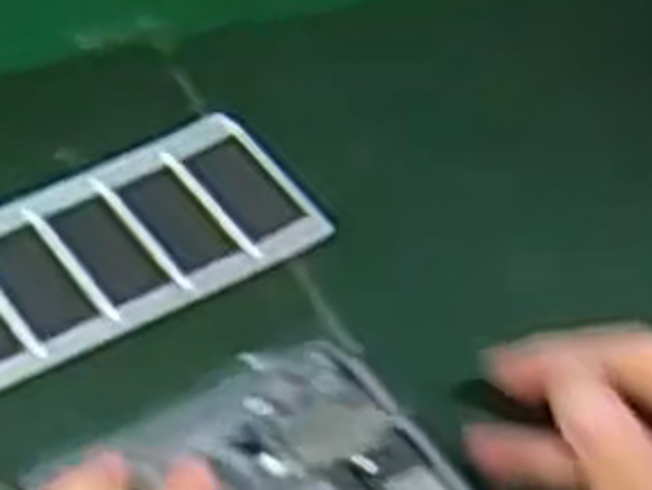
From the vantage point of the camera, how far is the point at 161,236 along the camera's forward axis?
0.51 m

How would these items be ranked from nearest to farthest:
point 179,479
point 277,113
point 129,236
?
point 179,479 → point 129,236 → point 277,113

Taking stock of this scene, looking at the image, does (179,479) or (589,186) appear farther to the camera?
(589,186)

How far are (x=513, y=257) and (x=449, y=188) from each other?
0.120 feet

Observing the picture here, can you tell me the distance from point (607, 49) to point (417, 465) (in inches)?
8.54

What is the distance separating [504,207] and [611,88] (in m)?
0.07

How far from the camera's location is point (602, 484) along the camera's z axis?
0.40 metres

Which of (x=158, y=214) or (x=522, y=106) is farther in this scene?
(x=522, y=106)

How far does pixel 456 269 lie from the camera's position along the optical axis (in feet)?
1.74

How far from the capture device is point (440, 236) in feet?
1.78

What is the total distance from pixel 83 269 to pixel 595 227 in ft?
0.58

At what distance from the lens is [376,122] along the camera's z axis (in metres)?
0.57

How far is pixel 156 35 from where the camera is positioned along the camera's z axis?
1.914 ft

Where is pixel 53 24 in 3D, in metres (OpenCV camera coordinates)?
(-0.101, -0.082, 0.582)

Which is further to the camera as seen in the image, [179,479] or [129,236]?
[129,236]

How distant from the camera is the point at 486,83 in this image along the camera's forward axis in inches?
23.08

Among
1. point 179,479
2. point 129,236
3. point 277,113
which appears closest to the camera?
point 179,479

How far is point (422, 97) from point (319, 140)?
0.143 ft

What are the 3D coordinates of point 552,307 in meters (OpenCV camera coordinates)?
(0.071, 0.019, 0.520)

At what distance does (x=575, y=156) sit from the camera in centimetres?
58.1

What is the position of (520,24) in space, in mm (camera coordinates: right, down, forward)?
(71, -82, 594)

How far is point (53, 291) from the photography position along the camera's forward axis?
489mm

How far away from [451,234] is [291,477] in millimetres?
140
